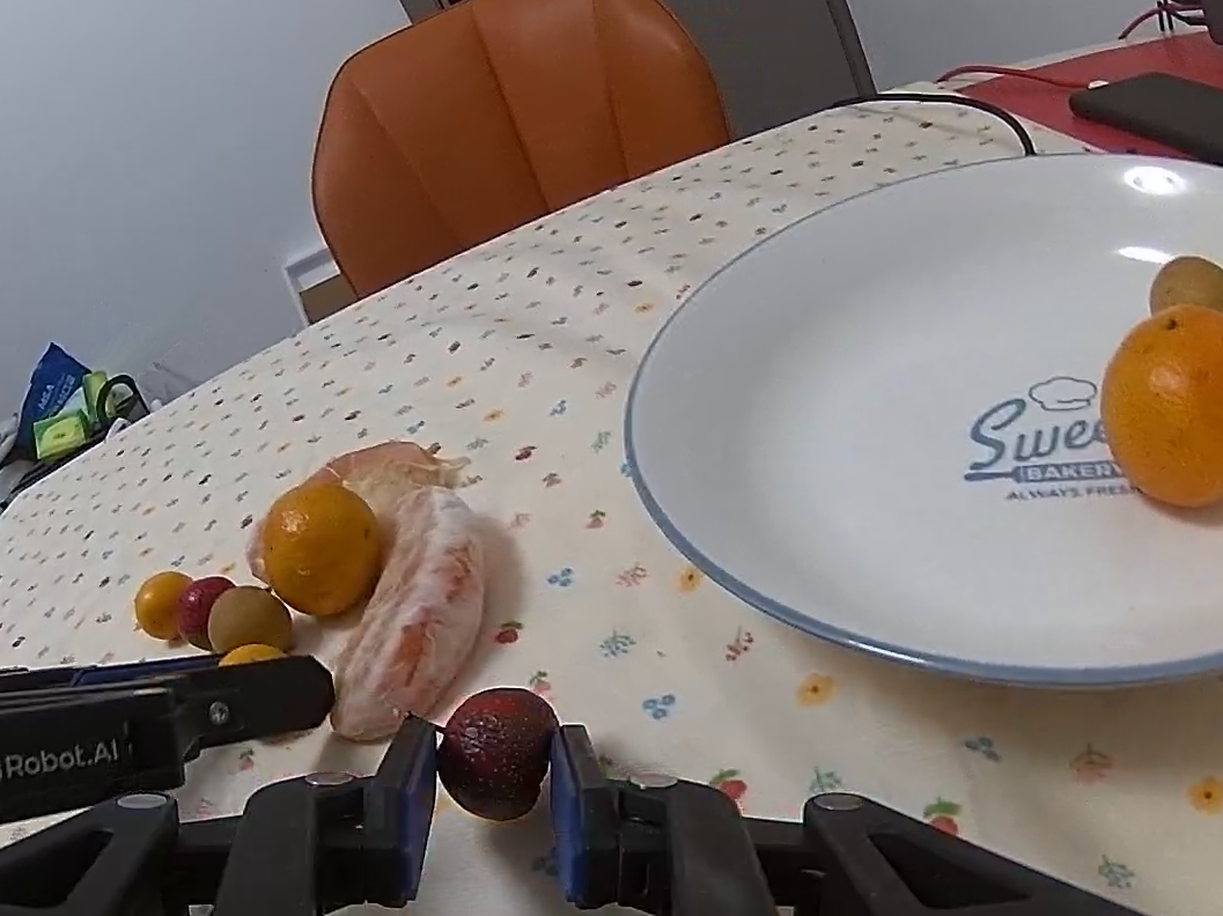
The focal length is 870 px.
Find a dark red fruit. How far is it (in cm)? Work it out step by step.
Position in the image: (499, 753)
Edge pixels: (480, 817), (509, 688)
Apparent size = sqrt((509 - 480)**2 + (817 - 688)**2) = 132 px
Real size ~ 2.2 cm
Distance from the camera = focal length * real size / apparent size = 870 * 2.2 / 132 = 14.5 cm
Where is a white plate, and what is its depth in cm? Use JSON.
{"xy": [823, 371], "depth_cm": 22.3}
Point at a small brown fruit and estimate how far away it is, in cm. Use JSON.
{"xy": [1196, 288], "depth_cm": 15.4}
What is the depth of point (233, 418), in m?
0.47
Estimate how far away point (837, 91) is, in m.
1.62
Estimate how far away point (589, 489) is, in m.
0.25
